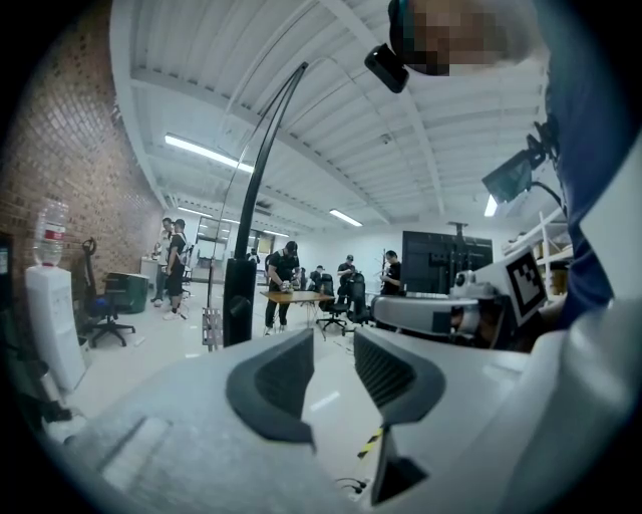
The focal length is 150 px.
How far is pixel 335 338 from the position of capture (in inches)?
90.08

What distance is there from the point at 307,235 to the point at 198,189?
3.678m

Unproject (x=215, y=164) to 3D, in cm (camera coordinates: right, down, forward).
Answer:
(-200.5, -166.9, 216.0)

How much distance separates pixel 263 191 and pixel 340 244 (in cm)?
260.1

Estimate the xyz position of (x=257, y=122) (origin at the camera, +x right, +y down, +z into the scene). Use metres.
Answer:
(-0.749, -1.474, 1.278)

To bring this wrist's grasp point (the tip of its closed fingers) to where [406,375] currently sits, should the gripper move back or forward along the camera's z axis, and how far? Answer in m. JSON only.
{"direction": "back", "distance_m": 0.051}

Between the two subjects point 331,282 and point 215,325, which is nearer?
point 215,325

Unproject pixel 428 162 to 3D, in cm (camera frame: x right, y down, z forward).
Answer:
(135.8, -121.2, 154.9)

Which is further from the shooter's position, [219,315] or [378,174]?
[378,174]

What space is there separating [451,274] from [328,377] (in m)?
1.655

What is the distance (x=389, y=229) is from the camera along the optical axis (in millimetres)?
3754

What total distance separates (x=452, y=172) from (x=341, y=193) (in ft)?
6.828

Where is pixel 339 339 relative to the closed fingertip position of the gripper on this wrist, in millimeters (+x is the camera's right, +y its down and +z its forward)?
(236, 1325, 2139)

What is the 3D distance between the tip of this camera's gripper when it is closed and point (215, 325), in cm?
72.6

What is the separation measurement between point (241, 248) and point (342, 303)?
3.062 meters

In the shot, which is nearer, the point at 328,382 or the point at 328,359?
the point at 328,382

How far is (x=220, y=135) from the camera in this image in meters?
1.515

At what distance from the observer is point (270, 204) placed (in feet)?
12.667

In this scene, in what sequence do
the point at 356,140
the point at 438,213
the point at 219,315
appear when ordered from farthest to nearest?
1. the point at 438,213
2. the point at 356,140
3. the point at 219,315

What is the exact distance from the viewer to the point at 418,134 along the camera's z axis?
1197 millimetres

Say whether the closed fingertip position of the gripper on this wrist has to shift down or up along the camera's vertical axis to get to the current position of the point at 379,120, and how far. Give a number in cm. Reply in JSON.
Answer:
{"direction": "up", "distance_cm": 151.8}

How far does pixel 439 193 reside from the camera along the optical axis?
2.115 metres

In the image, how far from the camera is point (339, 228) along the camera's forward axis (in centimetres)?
465.5

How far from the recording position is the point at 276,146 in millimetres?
1834

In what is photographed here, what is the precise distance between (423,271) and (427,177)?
1.670m

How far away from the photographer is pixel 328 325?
2.784 m

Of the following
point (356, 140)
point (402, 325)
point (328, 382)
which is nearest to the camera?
point (402, 325)
